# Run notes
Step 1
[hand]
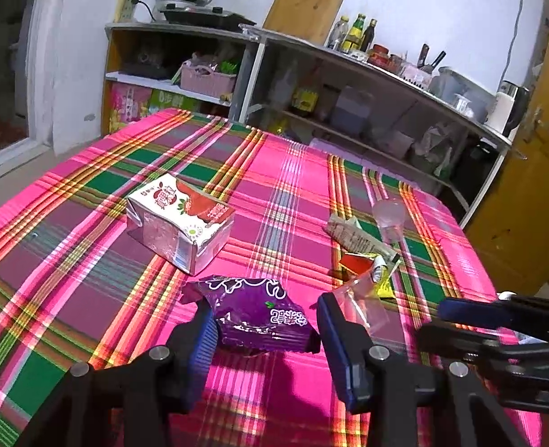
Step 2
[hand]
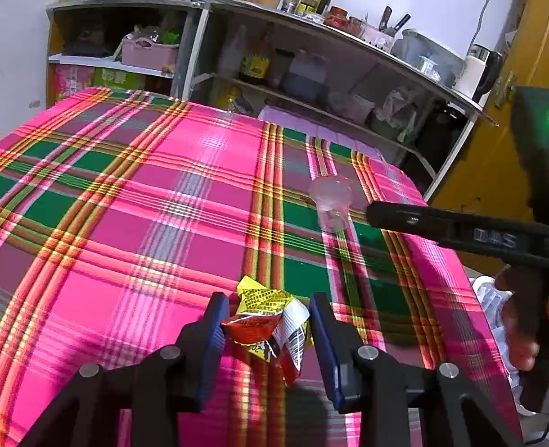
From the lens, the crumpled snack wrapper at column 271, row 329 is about 116 mm away.
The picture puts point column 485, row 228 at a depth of 111 mm.
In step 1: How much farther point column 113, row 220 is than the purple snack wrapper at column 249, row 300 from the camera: 101 mm.
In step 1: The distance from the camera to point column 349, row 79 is 1142 mm.
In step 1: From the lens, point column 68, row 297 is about 140 mm away.
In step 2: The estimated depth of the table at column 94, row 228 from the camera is 170 mm.
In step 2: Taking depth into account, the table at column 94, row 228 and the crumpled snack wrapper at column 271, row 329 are 146 mm apart.
